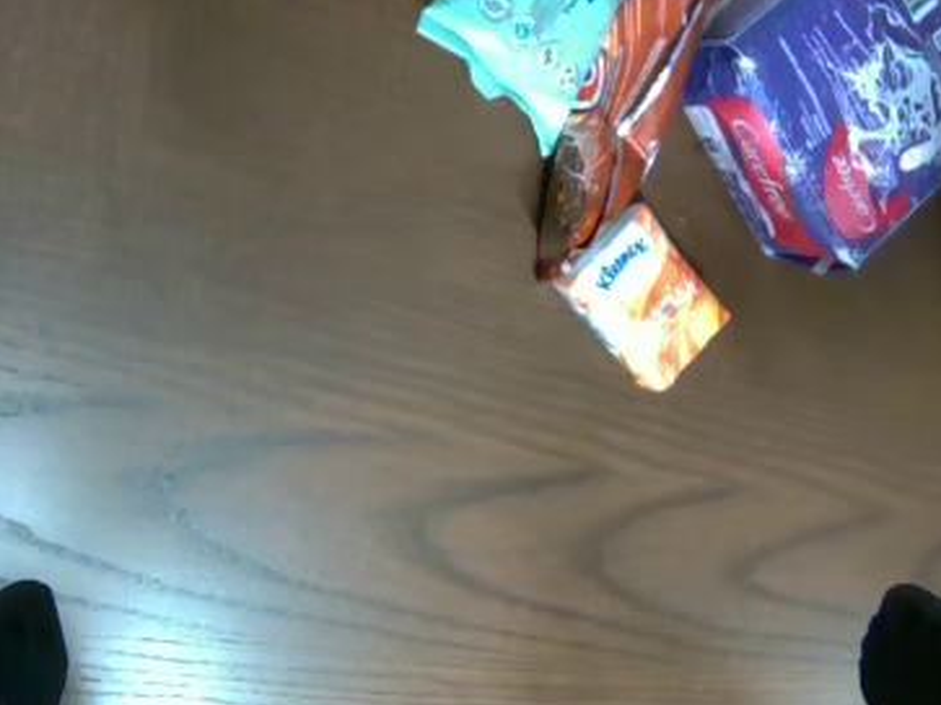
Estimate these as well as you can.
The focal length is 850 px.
Q1. Per the end effector's camera, does it need to go up or down to point at the green packet seen at x=524, y=9?
A1. Go up to aim at the green packet seen at x=524, y=9.

Q2. How far forward must the end effector still travel before its fingertips come level with the green packet seen at x=524, y=9?
A2. Around 28.3 centimetres forward.

Q3. Which way is the green packet seen at x=524, y=9, left or right of the gripper jaws?
A3. Hmm, right.

